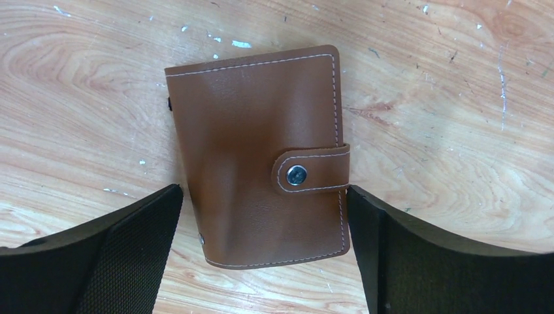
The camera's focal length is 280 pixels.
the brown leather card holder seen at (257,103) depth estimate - 12.0 centimeters
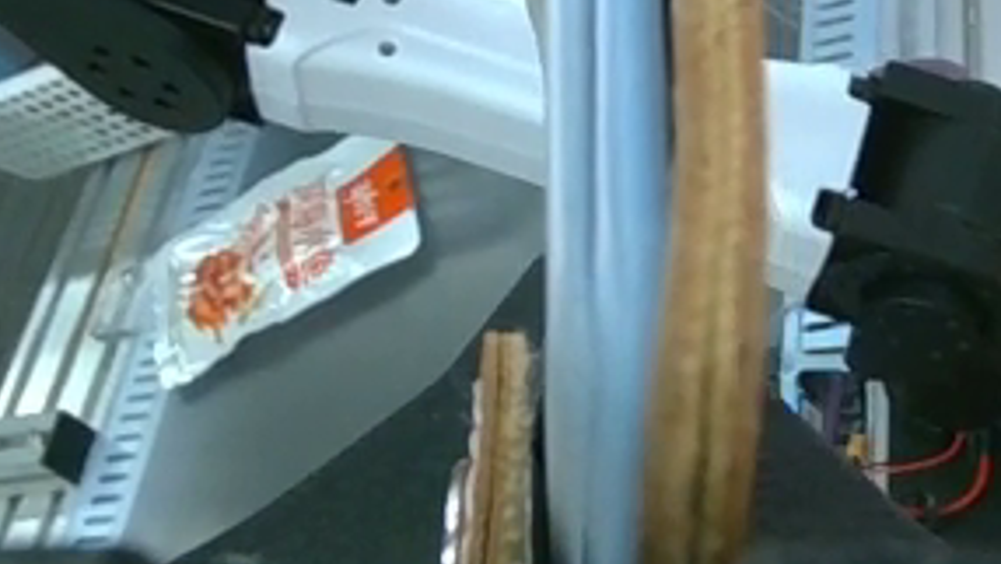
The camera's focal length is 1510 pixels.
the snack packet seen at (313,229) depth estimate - 78.2 centimeters
